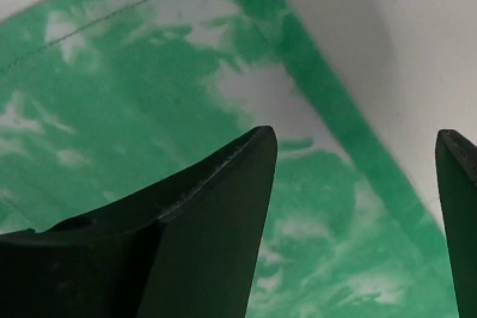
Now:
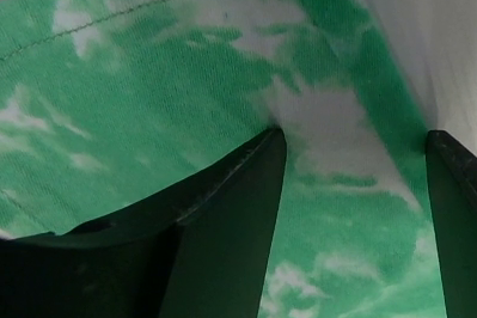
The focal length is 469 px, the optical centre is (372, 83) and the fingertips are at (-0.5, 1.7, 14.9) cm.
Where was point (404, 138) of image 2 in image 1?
[329, 100]
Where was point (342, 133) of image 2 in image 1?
[278, 103]
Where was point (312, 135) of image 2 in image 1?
[255, 108]
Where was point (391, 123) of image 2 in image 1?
[317, 89]
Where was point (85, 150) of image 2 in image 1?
[70, 145]
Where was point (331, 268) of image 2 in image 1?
[288, 233]
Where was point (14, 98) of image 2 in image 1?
[12, 104]
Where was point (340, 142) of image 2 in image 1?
[278, 111]
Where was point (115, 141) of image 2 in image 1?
[96, 134]
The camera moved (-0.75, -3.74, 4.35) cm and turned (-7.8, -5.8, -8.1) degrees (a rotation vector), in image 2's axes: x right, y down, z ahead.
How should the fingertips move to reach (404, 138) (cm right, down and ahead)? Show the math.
In image 1: (329, 100)
Lens distortion: small
Without the rotation = (329, 100) rotated by (7.8, 5.8, 8.1) degrees = (379, 33)
Shift in y = 33 - 138 = -105 px
Pixels from centre = 33 - 83 = -50 px
Depth = (focal length * move down - pixels from centre * move ahead) / shift = (469 * (-3.74) - (-50) * 4.35) / (-105) = (-1754.06 - (-217.5)) / (-105) = -1536.56 / (-105) = 14.6 cm
Right of the camera = (x - centre x) * depth / focal length = (404 - 372) * 14.6 / 469 = 1.0 cm
Down from the camera = (y - centre y) * depth / focal length = (138 - 83) * 14.6 / 469 = 1.7 cm
Offset = (right, down, depth) - fingertips = (1.0, 1.7, 14.6) - (-0.5, 1.7, 14.9) = (1.5, 0.0, -0.3) cm
If I closed now, would that point be between the fingertips? yes
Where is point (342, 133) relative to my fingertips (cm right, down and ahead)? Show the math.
In image 1: (278, 103)
Lens distortion: small
Without the rotation = (278, 103) rotated by (7.8, 5.8, 8.1) degrees = (329, 29)
Shift in y = 29 - 133 = -104 px
Pixels from centre = 29 - 83 = -54 px
Depth = (focal length * move down - pixels from centre * move ahead) / shift = (469 * (-3.74) - (-54) * 4.35) / (-104) = (-1754.06 - (-234.9)) / (-104) = -1519.16 / (-104) = 14.6 cm
Right of the camera = (x - centre x) * depth / focal length = (342 - 372) * 14.6 / 469 = -0.9 cm
Down from the camera = (y - centre y) * depth / focal length = (133 - 83) * 14.6 / 469 = 1.6 cm
Offset = (right, down, depth) - fingertips = (-0.9, 1.6, 14.6) - (-0.5, 1.7, 14.9) = (-0.4, -0.1, -0.3) cm
If I closed now, would that point be between the fingertips? yes
